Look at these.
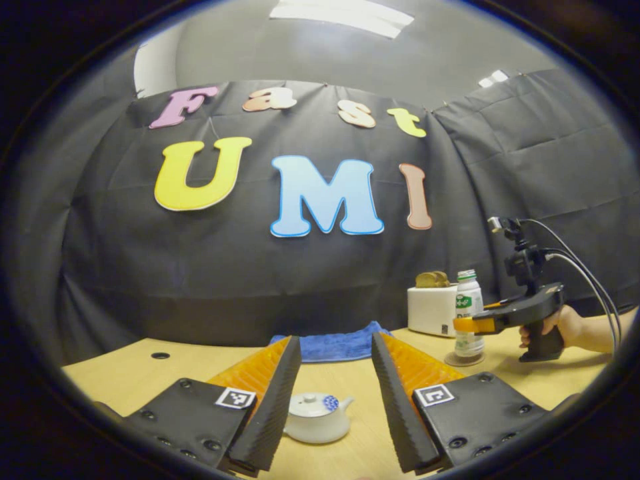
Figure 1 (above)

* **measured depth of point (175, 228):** 548 mm
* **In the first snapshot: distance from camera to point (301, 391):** 303 mm
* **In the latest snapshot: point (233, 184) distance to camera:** 626 mm
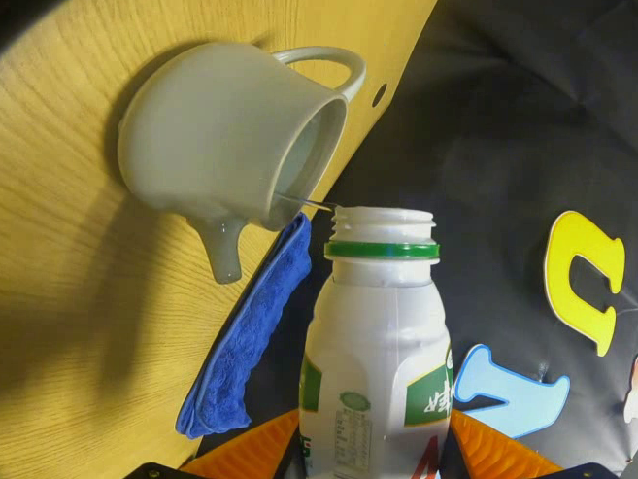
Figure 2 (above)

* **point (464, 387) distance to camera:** 406 mm
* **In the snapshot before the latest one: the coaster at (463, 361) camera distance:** 297 mm
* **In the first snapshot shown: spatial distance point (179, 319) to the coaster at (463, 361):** 764 mm
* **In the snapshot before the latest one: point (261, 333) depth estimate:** 566 mm
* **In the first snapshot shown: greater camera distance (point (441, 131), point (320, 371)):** point (441, 131)
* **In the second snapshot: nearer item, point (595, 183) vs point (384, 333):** point (384, 333)
